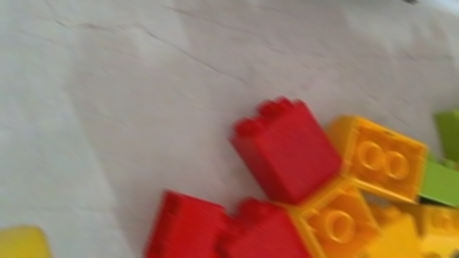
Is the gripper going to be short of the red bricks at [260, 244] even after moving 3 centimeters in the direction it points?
yep
